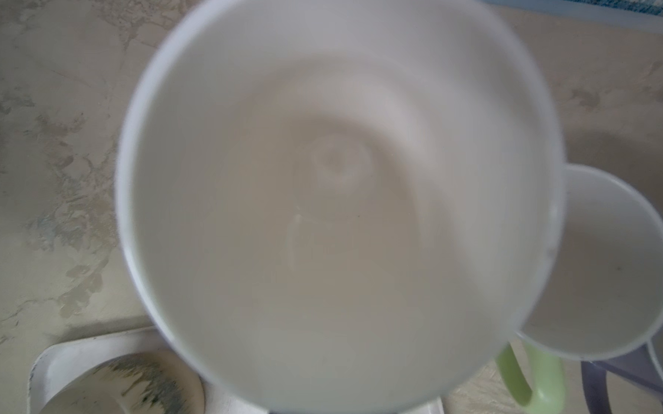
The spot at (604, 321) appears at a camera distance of 12 centimeters.
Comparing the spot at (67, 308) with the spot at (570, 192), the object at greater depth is the spot at (67, 308).
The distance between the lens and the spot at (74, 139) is 29 centimeters.
